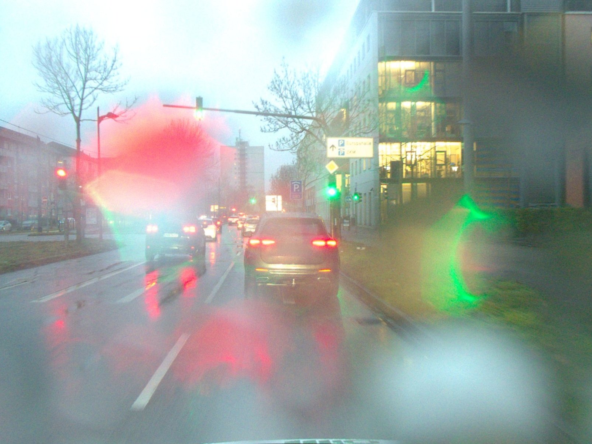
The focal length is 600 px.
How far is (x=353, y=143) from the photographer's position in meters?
25.0

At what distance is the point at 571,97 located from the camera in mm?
53983

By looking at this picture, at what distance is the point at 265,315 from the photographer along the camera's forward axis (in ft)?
34.5

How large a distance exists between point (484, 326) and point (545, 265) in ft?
31.2

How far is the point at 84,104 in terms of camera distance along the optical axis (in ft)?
90.4

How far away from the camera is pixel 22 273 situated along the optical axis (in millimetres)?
15668

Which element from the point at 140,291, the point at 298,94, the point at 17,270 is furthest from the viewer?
the point at 298,94

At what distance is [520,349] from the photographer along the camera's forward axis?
5866 mm

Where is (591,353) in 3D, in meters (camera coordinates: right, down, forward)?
(2.84, 1.20, 5.72)

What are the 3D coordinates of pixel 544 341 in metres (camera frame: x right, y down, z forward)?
(2.58, 1.18, 6.20)

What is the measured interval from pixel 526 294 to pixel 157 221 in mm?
13088

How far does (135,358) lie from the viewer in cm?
635

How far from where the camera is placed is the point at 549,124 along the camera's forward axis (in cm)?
5414

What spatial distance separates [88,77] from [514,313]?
81.6ft

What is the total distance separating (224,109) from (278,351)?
1583cm

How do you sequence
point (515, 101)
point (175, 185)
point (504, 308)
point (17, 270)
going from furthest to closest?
point (515, 101) → point (175, 185) → point (17, 270) → point (504, 308)

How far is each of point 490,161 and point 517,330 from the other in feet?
163

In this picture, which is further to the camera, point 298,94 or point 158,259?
point 298,94

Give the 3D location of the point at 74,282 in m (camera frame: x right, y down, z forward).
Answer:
(-4.94, 1.30, 13.40)

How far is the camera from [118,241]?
102 feet

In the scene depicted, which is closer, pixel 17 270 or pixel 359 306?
pixel 359 306

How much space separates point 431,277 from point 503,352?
599 cm

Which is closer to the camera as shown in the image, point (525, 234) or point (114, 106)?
point (114, 106)
